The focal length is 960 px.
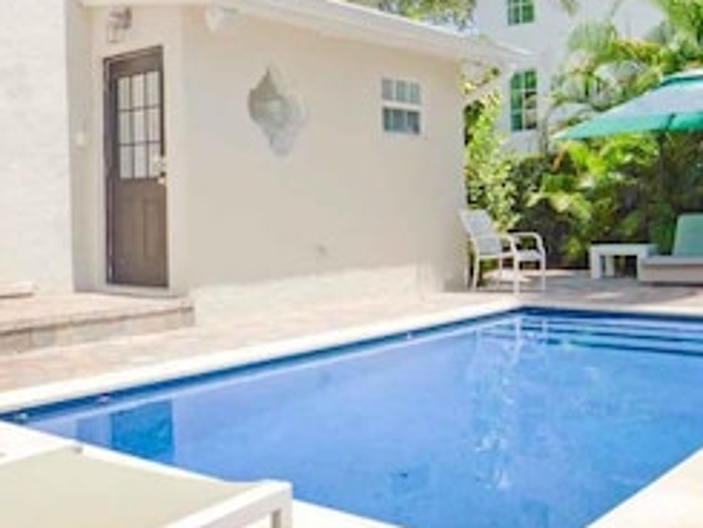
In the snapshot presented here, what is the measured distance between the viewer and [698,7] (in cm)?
1819

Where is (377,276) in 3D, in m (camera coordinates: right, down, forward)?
(0.31, 0.17, 14.72)

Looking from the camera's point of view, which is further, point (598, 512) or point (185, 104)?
point (185, 104)

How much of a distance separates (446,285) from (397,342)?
17.2 ft

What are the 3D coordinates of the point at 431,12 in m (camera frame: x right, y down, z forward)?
(2.95, -9.78, 38.08)

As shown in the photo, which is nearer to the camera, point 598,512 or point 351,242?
point 598,512

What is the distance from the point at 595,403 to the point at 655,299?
551cm

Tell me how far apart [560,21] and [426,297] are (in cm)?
1212

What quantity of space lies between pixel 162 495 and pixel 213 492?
180mm

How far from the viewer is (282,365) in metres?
9.59

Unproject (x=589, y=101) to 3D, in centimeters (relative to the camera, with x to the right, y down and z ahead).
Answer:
(434, -311, 1926)

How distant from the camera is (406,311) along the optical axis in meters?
13.0

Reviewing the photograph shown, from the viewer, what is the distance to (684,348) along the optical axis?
11.5 meters

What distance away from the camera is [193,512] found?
3.12m

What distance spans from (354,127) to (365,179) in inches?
31.1

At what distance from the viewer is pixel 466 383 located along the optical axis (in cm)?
959

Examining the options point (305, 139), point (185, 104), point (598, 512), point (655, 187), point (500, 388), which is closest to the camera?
point (598, 512)

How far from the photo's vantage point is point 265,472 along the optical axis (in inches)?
250

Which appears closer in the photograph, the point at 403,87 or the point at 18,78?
the point at 18,78

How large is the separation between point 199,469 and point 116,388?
5.28ft

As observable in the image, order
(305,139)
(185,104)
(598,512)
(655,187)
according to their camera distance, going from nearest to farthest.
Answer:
1. (598,512)
2. (185,104)
3. (305,139)
4. (655,187)

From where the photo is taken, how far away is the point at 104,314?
994 cm

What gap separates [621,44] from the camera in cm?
1887
